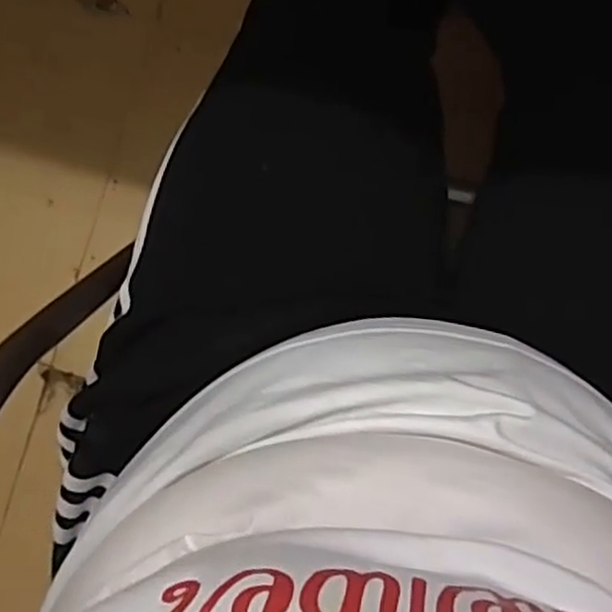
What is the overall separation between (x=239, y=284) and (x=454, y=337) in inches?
5.76

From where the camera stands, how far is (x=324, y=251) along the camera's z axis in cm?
47.5

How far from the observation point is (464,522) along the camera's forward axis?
304 millimetres

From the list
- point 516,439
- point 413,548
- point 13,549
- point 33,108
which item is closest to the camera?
point 413,548

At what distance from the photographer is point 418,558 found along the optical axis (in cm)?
28.3

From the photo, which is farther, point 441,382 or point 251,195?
point 251,195

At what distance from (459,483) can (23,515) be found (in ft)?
0.84

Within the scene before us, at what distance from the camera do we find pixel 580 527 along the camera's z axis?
0.32 meters

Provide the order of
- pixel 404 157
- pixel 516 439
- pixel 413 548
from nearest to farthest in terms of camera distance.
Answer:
1. pixel 413 548
2. pixel 516 439
3. pixel 404 157

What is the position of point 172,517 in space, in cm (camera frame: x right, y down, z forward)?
(-6.1, 9.6, 34.8)

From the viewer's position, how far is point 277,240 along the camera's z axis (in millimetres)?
469

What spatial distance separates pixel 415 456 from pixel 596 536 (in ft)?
0.28

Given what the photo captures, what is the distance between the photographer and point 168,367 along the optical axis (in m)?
0.45

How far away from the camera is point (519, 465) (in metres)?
0.33

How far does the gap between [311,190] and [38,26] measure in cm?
71.8

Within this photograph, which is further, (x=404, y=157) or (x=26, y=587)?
(x=404, y=157)

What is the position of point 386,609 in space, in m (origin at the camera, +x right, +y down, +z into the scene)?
(0.028, 0.098, 0.248)

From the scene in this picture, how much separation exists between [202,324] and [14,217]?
2.068 ft

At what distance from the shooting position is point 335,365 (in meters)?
0.39

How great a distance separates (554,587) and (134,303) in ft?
0.99

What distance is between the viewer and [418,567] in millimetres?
278

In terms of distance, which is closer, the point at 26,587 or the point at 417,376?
the point at 417,376

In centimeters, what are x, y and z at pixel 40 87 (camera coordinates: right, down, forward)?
(-38.3, -31.9, 99.8)
